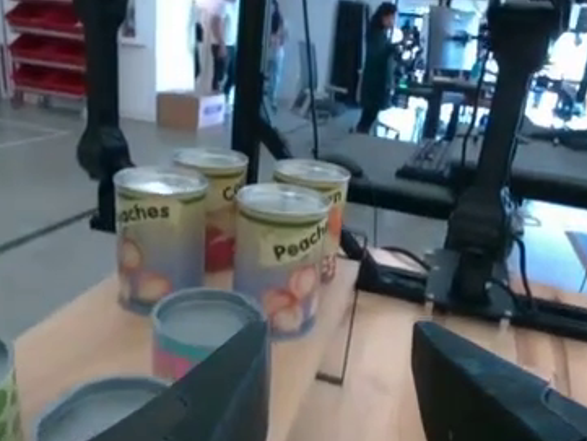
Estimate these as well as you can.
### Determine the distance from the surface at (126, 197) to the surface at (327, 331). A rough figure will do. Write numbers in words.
eighteen centimetres

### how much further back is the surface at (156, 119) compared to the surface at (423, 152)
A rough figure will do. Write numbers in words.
three hundred ninety-three centimetres

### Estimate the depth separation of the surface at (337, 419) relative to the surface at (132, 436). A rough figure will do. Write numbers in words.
forty-six centimetres

